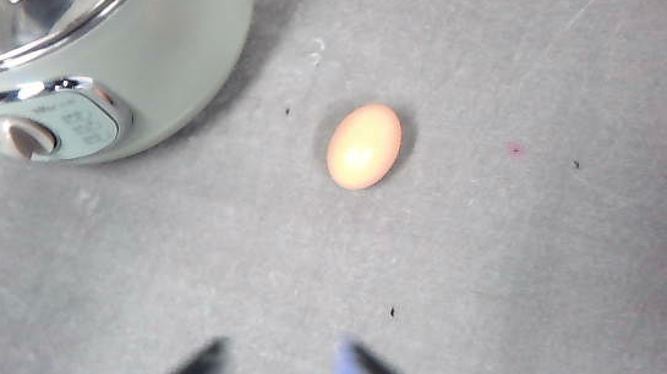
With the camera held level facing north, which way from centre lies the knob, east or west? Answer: west
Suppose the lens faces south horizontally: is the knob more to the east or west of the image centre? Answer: east
